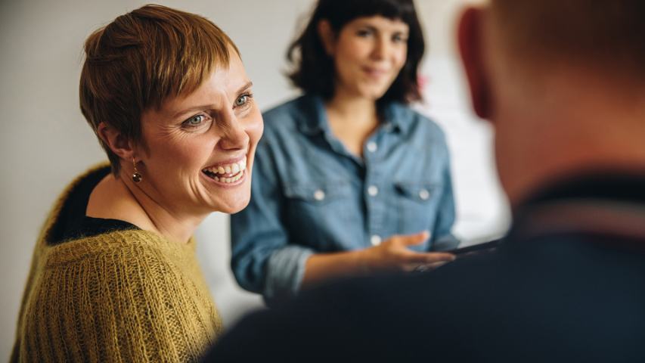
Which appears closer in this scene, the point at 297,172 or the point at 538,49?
the point at 538,49

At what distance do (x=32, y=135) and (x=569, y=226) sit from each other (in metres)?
1.17

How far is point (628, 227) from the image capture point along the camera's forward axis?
289mm

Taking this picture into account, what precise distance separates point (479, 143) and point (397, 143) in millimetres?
1004

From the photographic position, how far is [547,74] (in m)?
0.35

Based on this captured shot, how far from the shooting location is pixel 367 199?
4.32 feet

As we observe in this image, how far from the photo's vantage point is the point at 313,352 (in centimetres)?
35

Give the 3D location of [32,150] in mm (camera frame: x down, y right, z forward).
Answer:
(-66, -609, 1171)

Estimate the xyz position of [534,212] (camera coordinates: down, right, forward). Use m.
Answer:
(0.02, 0.12, 0.32)

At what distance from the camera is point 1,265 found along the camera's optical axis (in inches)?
48.0

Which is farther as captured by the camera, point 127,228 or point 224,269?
point 224,269

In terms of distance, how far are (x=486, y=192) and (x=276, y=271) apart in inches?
54.3

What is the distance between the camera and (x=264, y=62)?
166cm

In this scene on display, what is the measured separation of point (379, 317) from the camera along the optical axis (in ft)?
1.16

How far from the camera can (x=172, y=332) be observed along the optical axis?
2.38 feet

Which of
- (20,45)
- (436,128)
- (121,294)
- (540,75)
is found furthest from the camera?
(436,128)

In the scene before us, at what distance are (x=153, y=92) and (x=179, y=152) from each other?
0.31 ft

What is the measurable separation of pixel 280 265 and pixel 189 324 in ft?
1.53

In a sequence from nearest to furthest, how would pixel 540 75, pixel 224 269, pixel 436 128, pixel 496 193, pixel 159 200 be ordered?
1. pixel 540 75
2. pixel 159 200
3. pixel 436 128
4. pixel 224 269
5. pixel 496 193

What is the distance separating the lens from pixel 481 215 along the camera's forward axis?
7.65 feet

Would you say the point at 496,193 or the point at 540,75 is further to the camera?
the point at 496,193

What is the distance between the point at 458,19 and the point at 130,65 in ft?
1.52

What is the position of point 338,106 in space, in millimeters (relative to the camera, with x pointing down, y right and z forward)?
(-185, 39, 1368)
